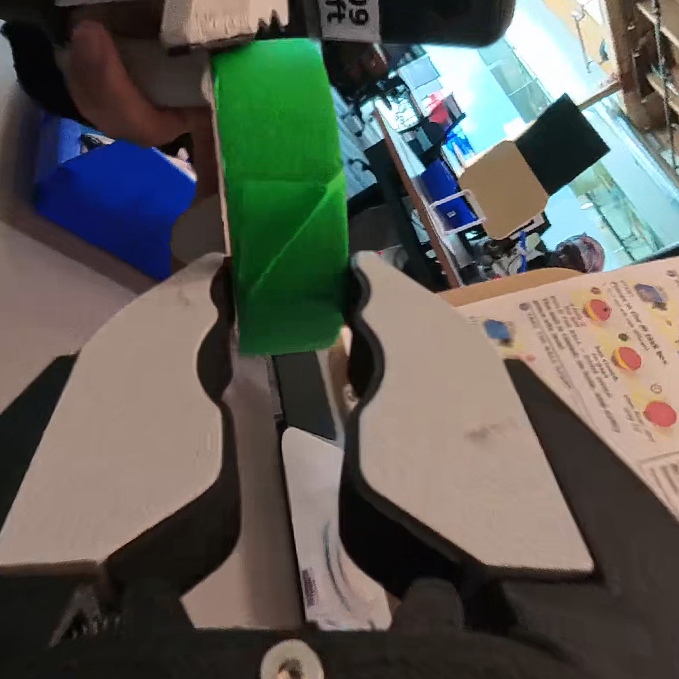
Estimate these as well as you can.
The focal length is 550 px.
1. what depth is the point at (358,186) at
185.1 inches.
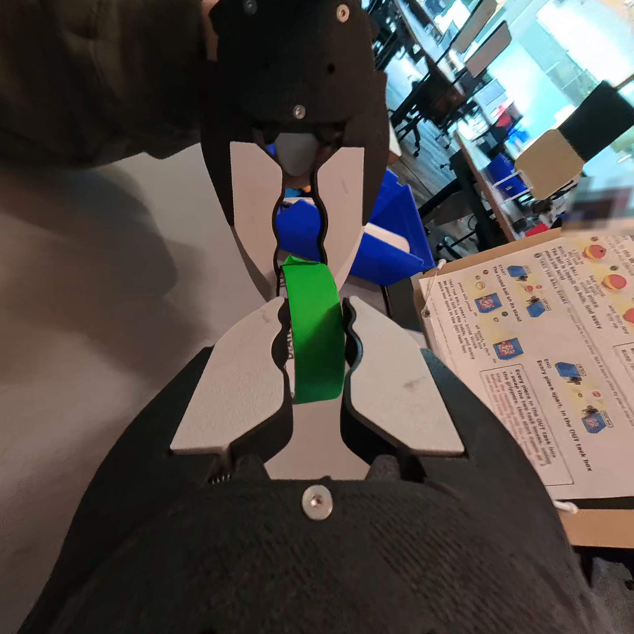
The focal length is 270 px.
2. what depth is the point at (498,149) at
141.4 inches.
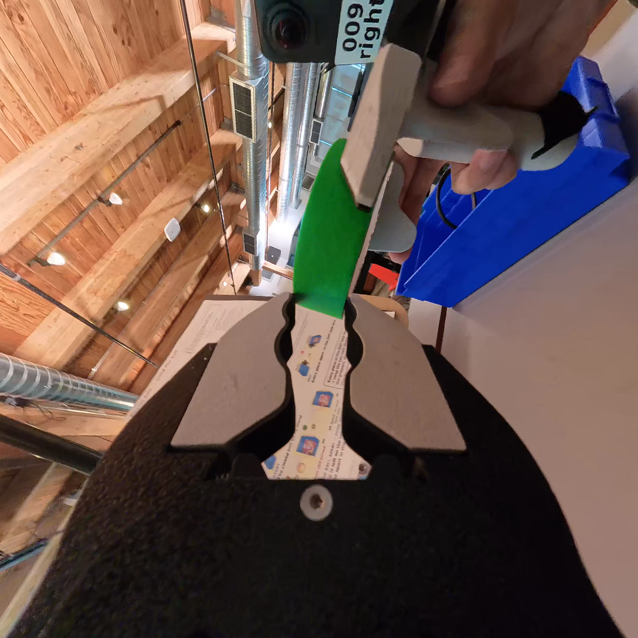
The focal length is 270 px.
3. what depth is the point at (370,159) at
3.4 inches.
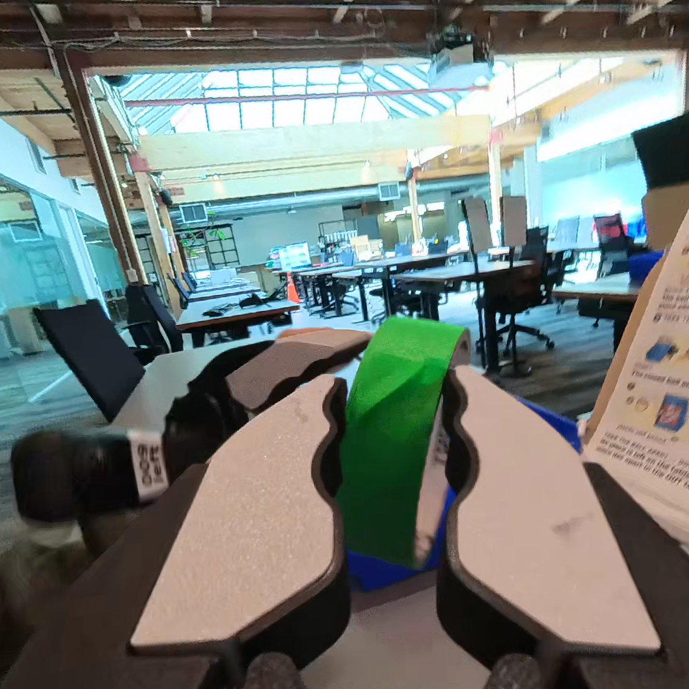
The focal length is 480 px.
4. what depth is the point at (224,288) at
205.3 inches.
